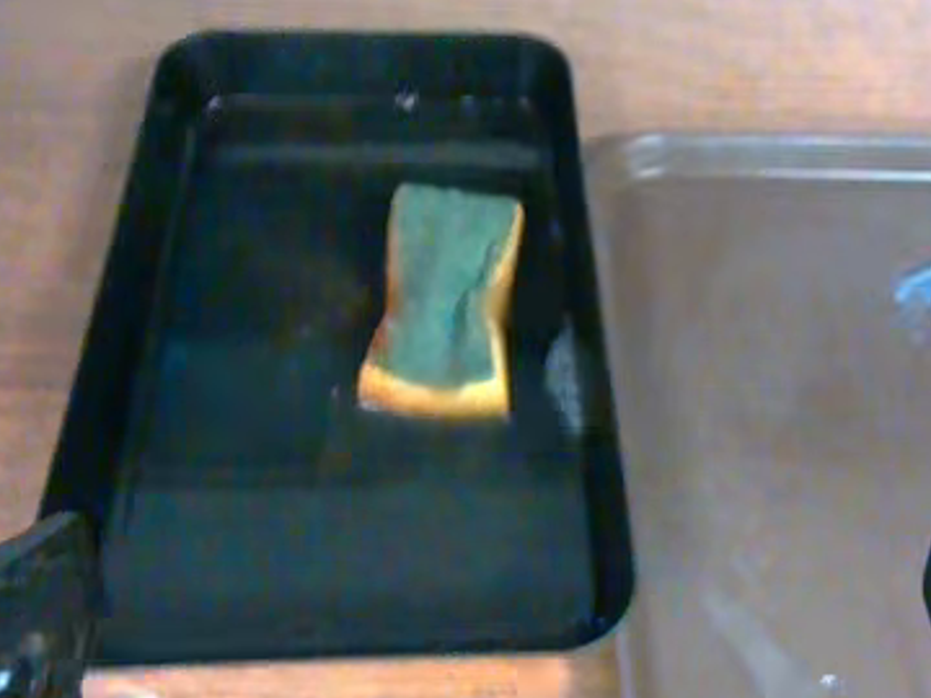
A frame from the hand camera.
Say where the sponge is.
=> In the black tray
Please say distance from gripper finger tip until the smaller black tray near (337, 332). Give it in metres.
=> 0.260
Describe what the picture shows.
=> A green and yellow-orange sponge lies in a black rectangular tray, with a greyish-brown tray to its right and dark gripper parts at the edges of the view.
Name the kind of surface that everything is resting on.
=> Everything is resting on a brown, wood-look surface.
